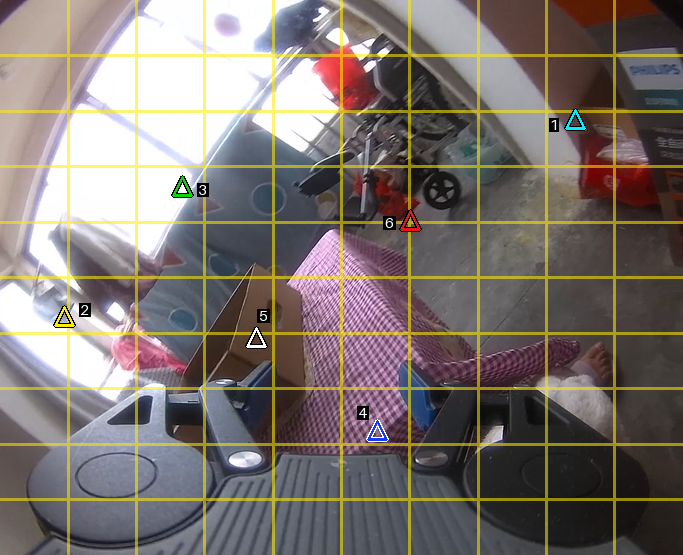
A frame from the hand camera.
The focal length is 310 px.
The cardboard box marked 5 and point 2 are 2.117 m apart.
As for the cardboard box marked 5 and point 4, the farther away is the cardboard box marked 5.
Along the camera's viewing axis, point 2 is 1.578 m out.
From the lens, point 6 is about 1.440 m away.
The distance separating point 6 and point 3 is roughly 1.477 m.
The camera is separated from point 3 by 1.861 m.
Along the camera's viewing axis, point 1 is 0.538 m out.
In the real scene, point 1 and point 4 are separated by 0.815 m, point to point.
